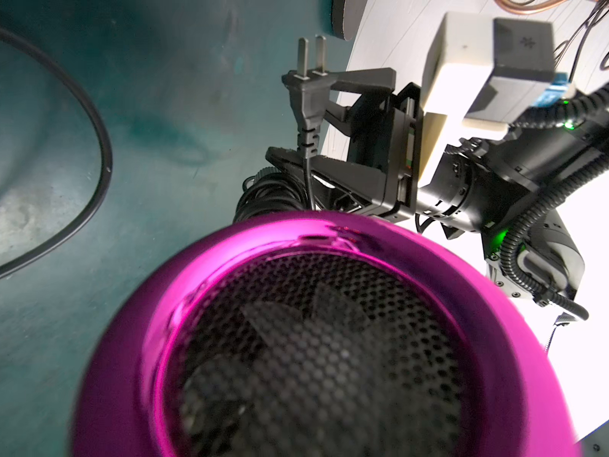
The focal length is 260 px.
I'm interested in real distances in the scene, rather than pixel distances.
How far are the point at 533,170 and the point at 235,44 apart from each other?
0.245 metres

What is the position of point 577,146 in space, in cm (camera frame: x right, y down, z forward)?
(17.6, -4.9, 15.6)

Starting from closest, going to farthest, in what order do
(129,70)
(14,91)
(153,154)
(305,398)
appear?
(305,398) → (14,91) → (129,70) → (153,154)

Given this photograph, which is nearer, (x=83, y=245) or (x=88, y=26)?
(x=88, y=26)

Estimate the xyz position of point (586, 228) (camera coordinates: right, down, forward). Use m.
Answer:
(0.609, 0.000, 0.528)

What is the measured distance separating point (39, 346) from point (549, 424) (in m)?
0.247

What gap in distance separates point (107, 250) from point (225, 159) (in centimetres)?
12.9

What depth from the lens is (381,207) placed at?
0.555 feet

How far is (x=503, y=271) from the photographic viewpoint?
209 millimetres

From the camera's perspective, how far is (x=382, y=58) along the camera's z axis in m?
0.557

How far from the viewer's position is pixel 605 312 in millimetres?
568

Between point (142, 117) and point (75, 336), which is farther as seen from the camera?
point (75, 336)

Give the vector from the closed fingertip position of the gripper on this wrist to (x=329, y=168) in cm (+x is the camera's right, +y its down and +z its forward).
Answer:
(1.4, -8.7, 8.0)

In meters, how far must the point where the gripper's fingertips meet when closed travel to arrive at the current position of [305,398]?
0.040

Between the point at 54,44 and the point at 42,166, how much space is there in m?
0.053

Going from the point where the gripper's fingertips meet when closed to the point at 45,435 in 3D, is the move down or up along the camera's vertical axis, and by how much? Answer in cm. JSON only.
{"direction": "down", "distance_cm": 9.8}

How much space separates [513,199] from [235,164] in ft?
0.857

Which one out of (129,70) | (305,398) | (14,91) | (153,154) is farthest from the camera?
(153,154)

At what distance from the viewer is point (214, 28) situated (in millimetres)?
186

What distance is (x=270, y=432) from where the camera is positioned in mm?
54

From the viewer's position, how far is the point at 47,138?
0.415 ft

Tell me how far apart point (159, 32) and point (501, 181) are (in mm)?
252

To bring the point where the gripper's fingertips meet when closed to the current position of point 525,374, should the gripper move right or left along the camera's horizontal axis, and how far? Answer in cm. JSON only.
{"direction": "right", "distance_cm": 4.7}

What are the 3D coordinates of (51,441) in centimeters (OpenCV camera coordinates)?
(-19.7, 15.6, 21.3)

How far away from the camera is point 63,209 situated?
0.483 feet

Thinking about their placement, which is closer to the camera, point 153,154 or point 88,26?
point 88,26

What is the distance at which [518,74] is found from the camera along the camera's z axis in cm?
9.1
